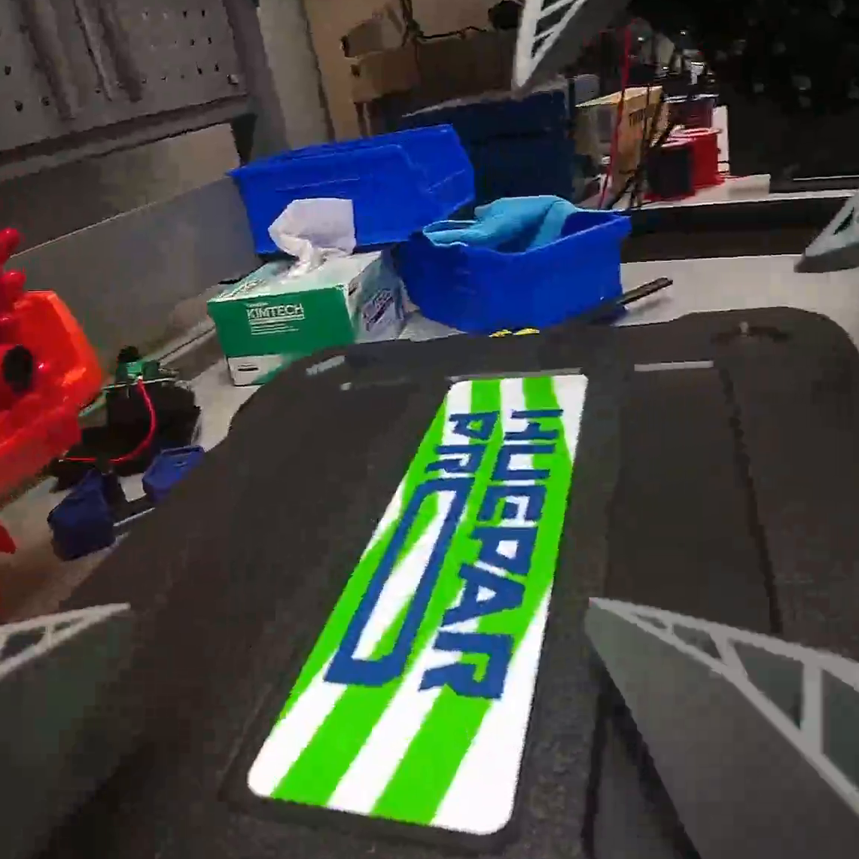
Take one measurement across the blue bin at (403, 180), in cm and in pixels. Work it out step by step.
True size: about 8.5 cm
Edge pixels: (347, 141), (364, 246)
Size in the image = sqrt((364 - 347)^2 + (246 - 141)^2) = 106 px
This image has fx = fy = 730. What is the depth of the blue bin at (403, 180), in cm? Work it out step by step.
Distance from the camera = focal length * true size / size in the image = 730 * 8.5 / 106 = 58.5 cm
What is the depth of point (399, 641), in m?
0.135
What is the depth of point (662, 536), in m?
0.147
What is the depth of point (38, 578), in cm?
40.0
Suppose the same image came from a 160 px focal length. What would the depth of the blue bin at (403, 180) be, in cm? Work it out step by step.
Distance from the camera = focal length * true size / size in the image = 160 * 8.5 / 106 = 12.8 cm
